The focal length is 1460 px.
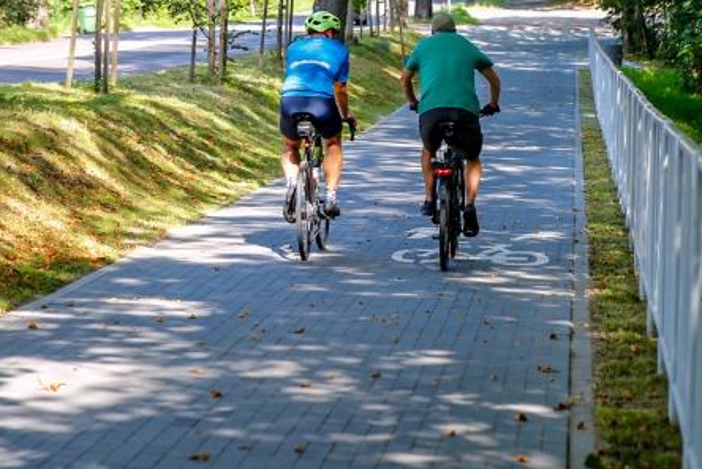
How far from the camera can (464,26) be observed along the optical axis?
6461cm

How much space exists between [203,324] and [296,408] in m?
2.26

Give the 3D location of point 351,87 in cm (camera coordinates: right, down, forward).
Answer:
(2, -304, 3003)

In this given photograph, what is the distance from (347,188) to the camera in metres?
17.6

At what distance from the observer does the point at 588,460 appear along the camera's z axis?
674 centimetres

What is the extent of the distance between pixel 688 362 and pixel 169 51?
3414 cm

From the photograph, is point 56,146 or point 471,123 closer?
point 471,123

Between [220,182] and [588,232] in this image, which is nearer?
[588,232]

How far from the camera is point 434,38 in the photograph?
12644 mm

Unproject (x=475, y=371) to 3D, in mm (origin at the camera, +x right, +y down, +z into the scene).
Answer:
(729, 803, 8589)

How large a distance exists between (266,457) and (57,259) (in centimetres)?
586

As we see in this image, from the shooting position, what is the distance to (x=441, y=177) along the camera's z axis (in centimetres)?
1216

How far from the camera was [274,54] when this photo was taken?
105 feet

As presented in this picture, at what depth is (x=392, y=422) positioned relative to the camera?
294 inches

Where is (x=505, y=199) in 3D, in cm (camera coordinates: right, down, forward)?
(180, -41, 1695)

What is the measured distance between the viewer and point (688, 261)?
641 cm

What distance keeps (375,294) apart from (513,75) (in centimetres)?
3022

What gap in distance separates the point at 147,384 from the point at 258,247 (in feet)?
16.6

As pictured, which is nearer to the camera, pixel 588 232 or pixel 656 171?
pixel 656 171

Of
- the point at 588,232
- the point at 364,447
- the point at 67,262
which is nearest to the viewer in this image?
the point at 364,447

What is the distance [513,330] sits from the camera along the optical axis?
981 cm

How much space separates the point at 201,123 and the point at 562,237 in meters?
7.66

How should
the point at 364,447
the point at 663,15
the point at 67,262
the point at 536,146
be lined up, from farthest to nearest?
the point at 663,15
the point at 536,146
the point at 67,262
the point at 364,447
